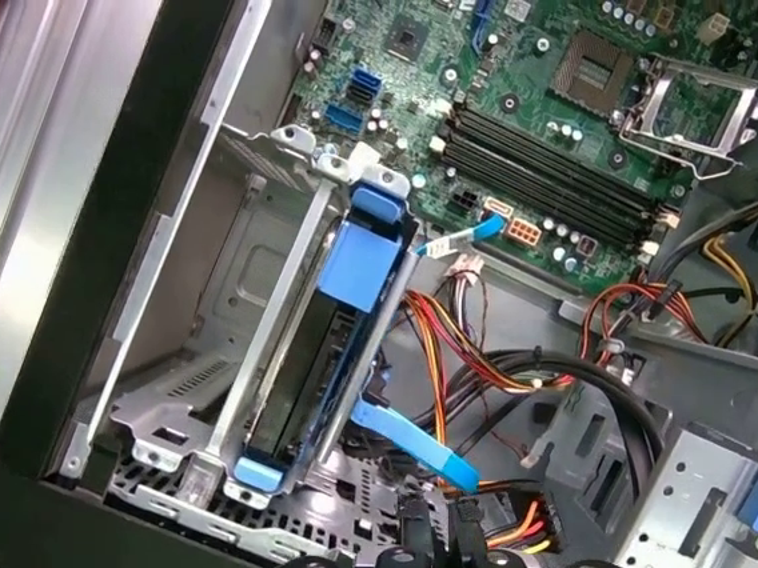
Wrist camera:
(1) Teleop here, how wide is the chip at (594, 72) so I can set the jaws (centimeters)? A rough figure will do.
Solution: 4
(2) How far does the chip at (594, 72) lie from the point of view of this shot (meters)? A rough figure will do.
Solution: 0.32
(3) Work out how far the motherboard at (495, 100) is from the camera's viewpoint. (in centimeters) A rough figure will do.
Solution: 32
